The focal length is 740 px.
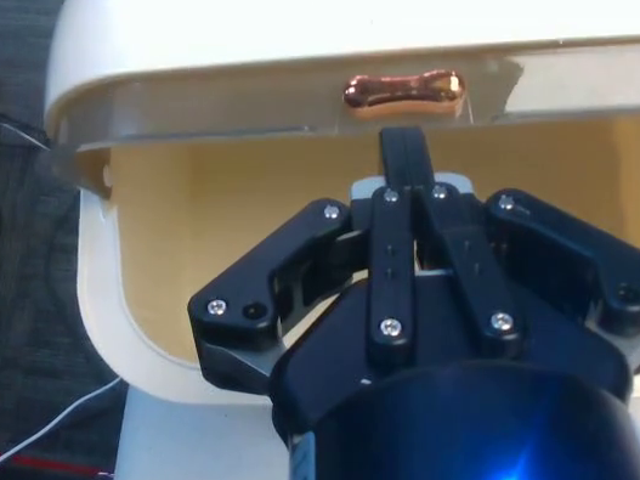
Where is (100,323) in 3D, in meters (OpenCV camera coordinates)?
(-0.115, 0.044, 0.385)

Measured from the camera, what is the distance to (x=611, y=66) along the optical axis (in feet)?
0.885

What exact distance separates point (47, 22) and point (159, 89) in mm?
1353

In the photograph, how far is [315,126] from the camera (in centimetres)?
28.8

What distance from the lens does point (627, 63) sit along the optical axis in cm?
26.9

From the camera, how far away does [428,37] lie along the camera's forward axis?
0.883ft

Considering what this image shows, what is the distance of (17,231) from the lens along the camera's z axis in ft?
4.633

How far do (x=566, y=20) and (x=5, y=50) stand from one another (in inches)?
56.92

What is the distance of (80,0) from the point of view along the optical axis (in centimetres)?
30.7

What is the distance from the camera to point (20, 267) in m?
1.394

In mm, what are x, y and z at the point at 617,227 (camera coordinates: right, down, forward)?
(203, -8, 514)

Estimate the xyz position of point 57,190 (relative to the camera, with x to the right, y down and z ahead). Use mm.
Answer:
(-504, -95, 1423)

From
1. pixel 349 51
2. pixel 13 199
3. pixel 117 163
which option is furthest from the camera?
pixel 13 199

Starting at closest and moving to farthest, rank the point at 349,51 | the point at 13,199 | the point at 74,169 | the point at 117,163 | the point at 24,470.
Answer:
the point at 349,51 < the point at 74,169 < the point at 117,163 < the point at 24,470 < the point at 13,199

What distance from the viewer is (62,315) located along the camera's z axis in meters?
1.363

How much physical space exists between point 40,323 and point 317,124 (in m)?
1.211

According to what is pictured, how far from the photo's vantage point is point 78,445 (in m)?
1.300

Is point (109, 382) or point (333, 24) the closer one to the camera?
point (333, 24)

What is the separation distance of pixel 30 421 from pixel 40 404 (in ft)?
0.112

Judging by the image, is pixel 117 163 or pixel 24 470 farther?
pixel 24 470

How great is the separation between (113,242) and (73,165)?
2.43 inches

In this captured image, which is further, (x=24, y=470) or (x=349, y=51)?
(x=24, y=470)

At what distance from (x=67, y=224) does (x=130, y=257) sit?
3.504ft
